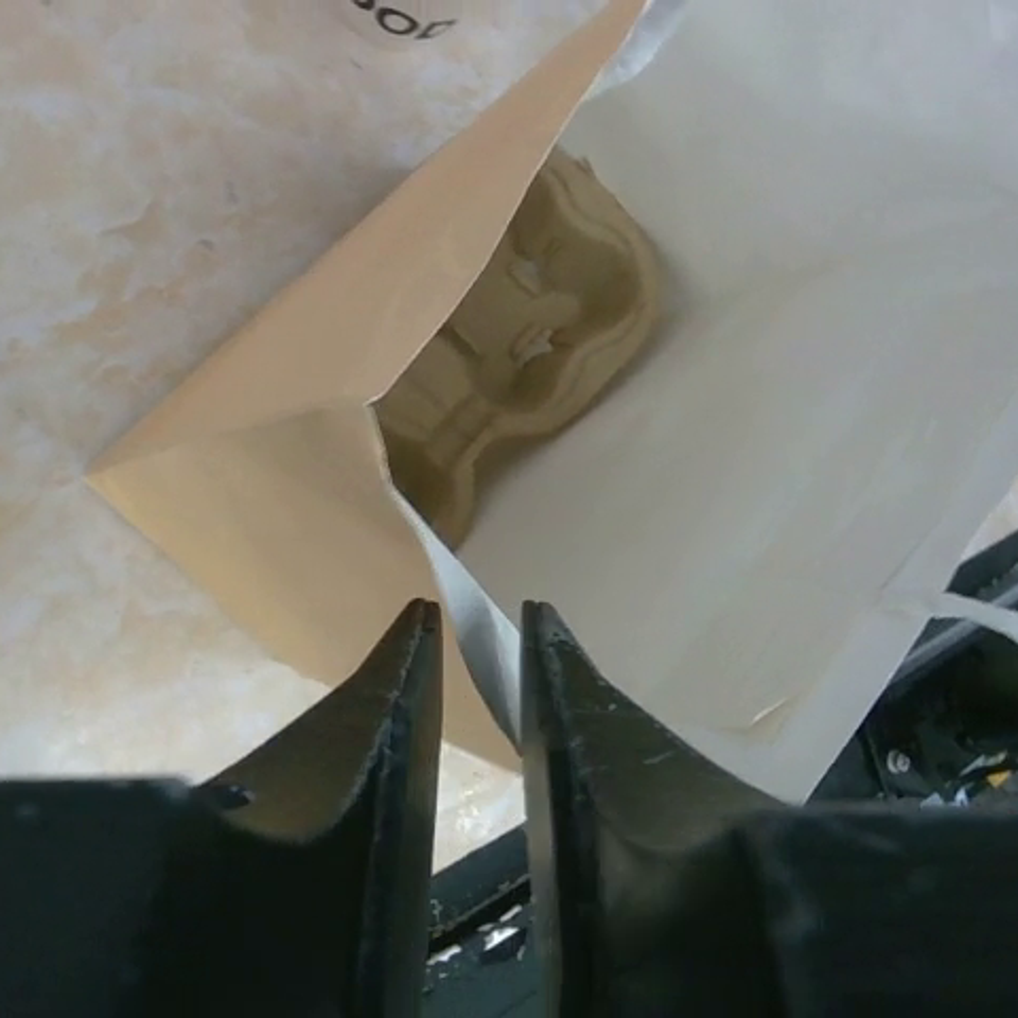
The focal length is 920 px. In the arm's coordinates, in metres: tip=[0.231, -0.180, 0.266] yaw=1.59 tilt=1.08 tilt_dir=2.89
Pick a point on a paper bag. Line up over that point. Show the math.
Paper bag: pixel (891, 202)
Spot straight below the gripper: (479, 628)
Gap right in the image ~ 0.169 m
Gap up in the image ~ 0.134 m
Image right, in the arm's axes = (cos(yaw), sin(yaw)) = (cos(1.59), sin(1.59)) = (-0.019, 1.000)
Image up, in the arm's axes = (-sin(yaw), cos(yaw)) = (-1.000, -0.019)
Move = gap right * image right + gap up * image up = 0.169 * (-0.019, 1.000) + 0.134 * (-1.000, -0.019) = (-0.137, 0.166) m
Target = tip + move = (0.231, -0.180) + (-0.137, 0.166) = (0.094, -0.014) m
Length of the move = sqrt((-0.137)**2 + 0.166**2) = 0.215 m
Lined up to begin with (within 0.02 m)? 0.215 >= 0.02, so no
